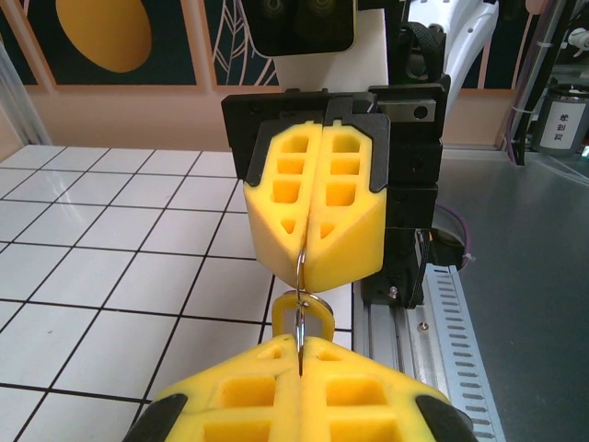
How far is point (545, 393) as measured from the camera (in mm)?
341

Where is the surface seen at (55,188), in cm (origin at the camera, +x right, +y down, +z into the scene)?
(-42.3, -6.2, 64.4)

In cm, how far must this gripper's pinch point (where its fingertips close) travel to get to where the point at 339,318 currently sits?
33.3

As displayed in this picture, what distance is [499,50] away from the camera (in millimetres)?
614

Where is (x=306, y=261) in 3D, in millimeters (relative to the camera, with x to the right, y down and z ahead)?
(4, 11, 110)

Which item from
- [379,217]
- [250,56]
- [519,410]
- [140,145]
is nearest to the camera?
[379,217]

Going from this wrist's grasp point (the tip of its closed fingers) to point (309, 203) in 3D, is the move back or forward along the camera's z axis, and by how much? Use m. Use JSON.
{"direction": "forward", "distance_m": 0.028}

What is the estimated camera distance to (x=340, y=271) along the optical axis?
12.0 centimetres

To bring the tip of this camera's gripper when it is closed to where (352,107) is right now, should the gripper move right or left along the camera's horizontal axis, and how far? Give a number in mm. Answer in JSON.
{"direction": "right", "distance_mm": 24}

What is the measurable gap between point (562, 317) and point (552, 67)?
461mm

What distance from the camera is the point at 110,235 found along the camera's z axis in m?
0.54

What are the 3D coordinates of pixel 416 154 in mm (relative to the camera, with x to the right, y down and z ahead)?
(57, -32, 169)

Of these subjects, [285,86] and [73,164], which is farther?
[73,164]

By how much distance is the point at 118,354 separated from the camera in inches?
15.21

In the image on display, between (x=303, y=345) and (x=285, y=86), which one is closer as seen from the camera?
(x=303, y=345)

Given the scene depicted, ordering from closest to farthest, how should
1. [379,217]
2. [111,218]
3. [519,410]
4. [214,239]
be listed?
[379,217] < [519,410] < [214,239] < [111,218]

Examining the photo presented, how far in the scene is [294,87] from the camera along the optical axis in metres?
0.18

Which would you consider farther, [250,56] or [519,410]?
[250,56]

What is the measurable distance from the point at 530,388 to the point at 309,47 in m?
0.38

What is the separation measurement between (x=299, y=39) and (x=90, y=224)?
0.53 metres

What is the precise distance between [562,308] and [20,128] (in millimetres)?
1040

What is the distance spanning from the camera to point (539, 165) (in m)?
0.65

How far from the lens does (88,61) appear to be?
71.8cm

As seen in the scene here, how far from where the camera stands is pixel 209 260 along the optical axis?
494 millimetres

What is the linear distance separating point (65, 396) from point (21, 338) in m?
0.11

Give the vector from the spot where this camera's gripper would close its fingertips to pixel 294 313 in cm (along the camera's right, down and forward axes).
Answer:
(-0.1, -0.6, 2.2)

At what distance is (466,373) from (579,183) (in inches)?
17.56
